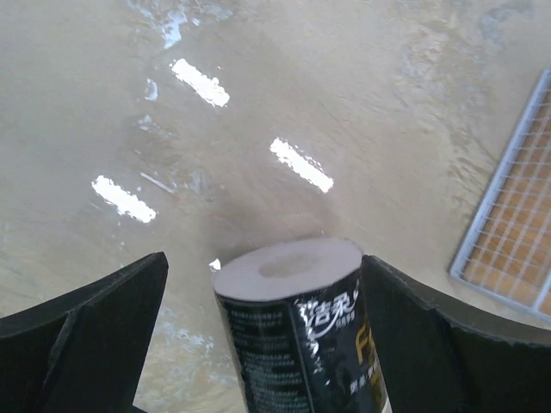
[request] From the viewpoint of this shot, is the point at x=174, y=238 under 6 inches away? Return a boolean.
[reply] false
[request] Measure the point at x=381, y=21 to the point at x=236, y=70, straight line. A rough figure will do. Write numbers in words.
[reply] five inches
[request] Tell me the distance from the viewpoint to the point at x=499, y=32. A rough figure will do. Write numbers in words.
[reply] eleven inches
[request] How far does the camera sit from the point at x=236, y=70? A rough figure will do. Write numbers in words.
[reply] ten inches
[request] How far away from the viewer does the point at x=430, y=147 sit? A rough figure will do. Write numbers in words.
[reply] eleven inches
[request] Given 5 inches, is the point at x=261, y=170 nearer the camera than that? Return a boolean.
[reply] false
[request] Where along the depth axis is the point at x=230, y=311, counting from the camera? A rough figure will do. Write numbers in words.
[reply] seven inches
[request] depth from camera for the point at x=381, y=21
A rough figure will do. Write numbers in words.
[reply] ten inches
